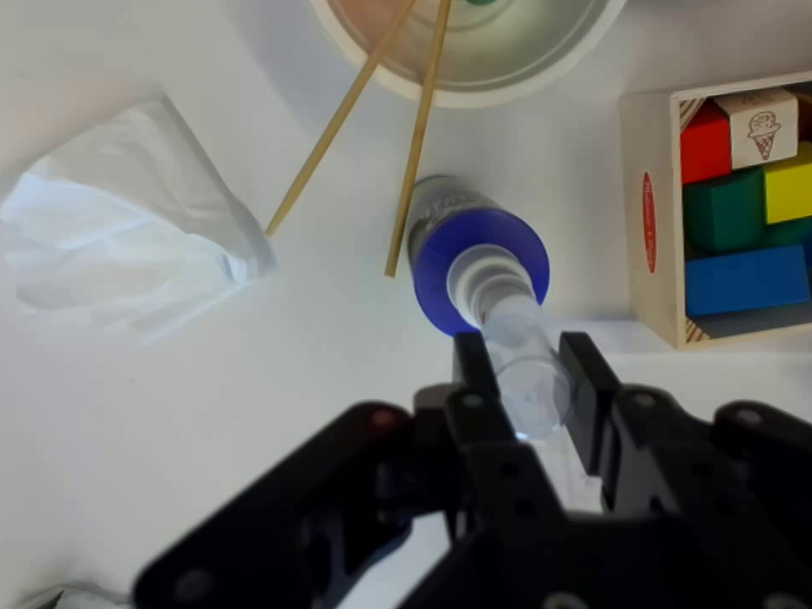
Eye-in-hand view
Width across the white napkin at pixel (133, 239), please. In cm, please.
Approximately 13.0 cm.
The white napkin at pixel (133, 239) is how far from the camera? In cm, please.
Approximately 33.9 cm.
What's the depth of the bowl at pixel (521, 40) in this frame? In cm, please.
Approximately 32.0 cm.
